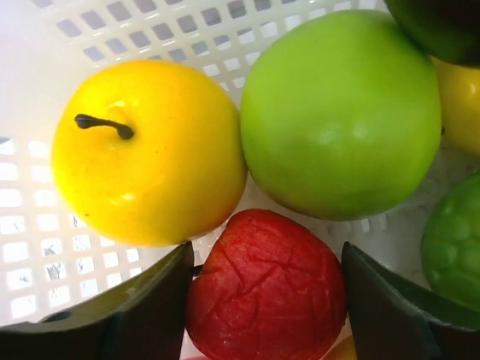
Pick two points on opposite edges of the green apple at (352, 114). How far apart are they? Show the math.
Real size ~ 6.9 cm
Edges: (241, 130), (439, 102)
Apparent size = sqrt((439 - 241)**2 + (130 - 102)**2) = 200 px
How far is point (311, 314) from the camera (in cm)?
11.3
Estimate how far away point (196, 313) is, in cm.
11.6
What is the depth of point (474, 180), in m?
0.133
